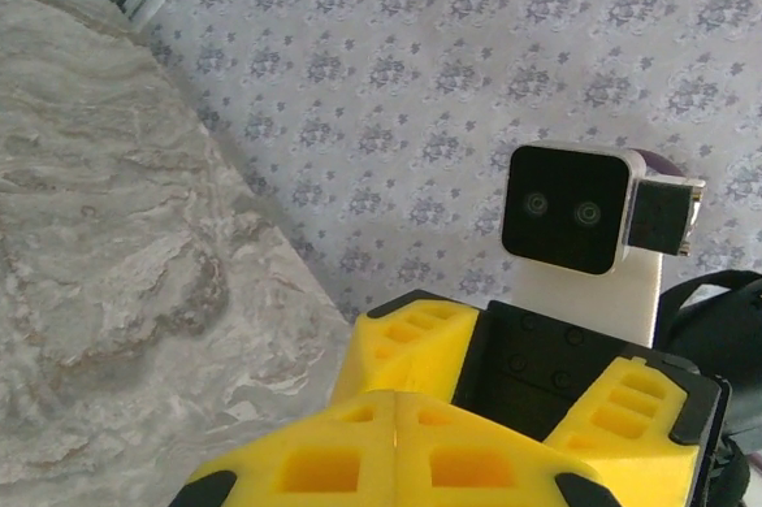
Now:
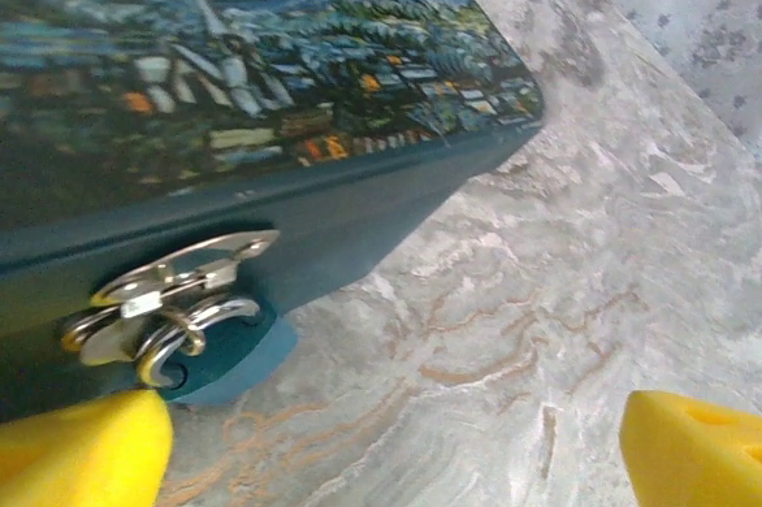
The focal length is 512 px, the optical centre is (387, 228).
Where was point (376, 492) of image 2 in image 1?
out of view
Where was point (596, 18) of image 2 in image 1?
[245, 252]
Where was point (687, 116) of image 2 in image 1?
[304, 329]
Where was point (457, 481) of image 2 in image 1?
out of view
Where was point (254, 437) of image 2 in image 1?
out of view
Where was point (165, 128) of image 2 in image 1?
out of view
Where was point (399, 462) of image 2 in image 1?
out of view
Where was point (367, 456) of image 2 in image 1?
out of view
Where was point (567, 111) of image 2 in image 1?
[159, 372]
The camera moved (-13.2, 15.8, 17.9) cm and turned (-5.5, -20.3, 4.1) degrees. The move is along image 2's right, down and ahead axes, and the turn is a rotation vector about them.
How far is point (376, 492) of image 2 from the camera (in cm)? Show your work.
Match in image 1: out of view, so can't triangulate
Estimated depth ~ 12.4 cm
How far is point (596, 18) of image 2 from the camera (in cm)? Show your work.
Match in image 1: (245, 252)
Lens distortion: small
Corrected for the turn = (245, 252) rotated by (5.5, 20.3, -4.1) degrees = (430, 206)
Shift in y = 206 - 18 = 188 px
Pixels from centre = 206 - 228 = -22 px
Depth = (focal length * move down - pixels from centre * move ahead) / shift = (512 * 15.8 - (-22) * 17.9) / 188 = (8089.6 - (-393.8)) / 188 = 8483.4 / 188 = 45.1 cm
